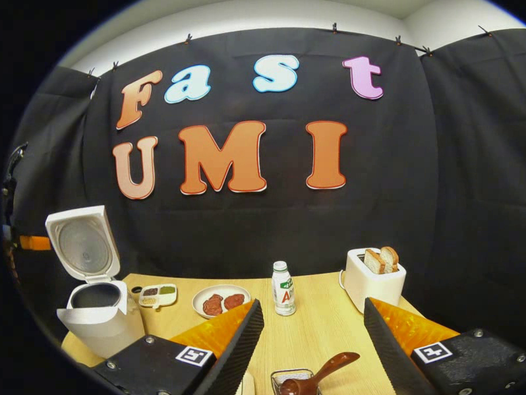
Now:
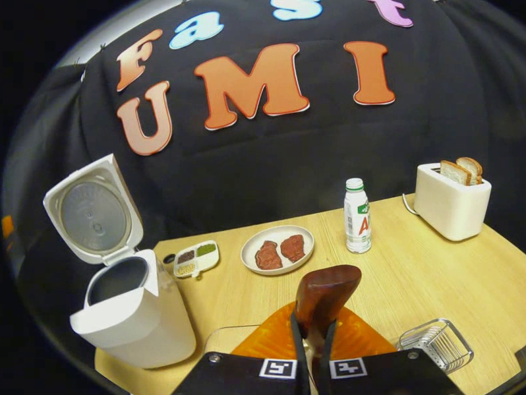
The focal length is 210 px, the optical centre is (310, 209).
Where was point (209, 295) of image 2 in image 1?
[163, 323]
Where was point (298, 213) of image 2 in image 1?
[247, 276]
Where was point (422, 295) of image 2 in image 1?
[318, 357]
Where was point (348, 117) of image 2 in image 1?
[299, 199]
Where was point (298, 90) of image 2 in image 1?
[259, 170]
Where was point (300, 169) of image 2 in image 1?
[252, 239]
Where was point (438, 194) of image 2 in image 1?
[357, 278]
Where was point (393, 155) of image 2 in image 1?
[335, 236]
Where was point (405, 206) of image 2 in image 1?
[338, 281]
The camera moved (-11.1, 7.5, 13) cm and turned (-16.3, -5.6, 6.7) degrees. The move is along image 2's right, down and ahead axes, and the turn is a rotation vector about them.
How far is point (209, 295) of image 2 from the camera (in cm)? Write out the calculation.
In image 1: (163, 323)
Lens distortion: too large to triangulate
Depth by eye ~ 42.8 cm
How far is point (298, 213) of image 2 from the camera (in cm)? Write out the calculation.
In image 1: (247, 276)
Lens distortion: too large to triangulate
Depth by eye ~ 76.7 cm
